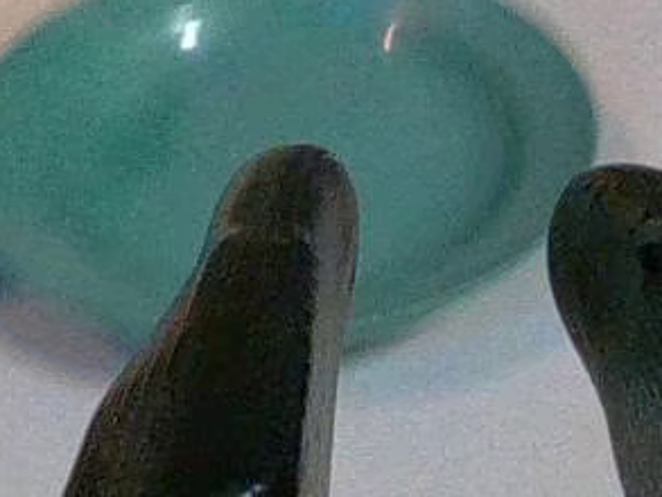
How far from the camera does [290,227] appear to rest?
0.265ft

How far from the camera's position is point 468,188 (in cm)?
30.3

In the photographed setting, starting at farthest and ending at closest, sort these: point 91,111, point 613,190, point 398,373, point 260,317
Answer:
point 91,111, point 398,373, point 613,190, point 260,317

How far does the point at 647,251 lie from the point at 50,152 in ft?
0.897

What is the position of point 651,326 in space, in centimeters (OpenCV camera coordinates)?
(2.6, 0.6, 7.4)

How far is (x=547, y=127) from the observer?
1.010 feet

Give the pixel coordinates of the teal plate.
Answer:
(279, 125)

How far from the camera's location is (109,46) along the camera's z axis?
1.168 feet

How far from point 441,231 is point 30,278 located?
122 mm

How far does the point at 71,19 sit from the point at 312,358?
1.037 ft

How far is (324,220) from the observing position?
8.7 centimetres

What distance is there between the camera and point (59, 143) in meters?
0.323

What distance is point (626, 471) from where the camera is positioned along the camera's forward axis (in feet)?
0.281

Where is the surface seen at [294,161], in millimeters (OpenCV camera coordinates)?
(-4, -9, 96)

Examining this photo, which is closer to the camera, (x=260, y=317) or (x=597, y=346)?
(x=260, y=317)

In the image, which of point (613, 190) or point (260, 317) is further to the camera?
point (613, 190)

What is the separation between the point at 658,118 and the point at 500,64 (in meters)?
0.064

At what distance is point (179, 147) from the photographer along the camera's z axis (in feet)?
1.085
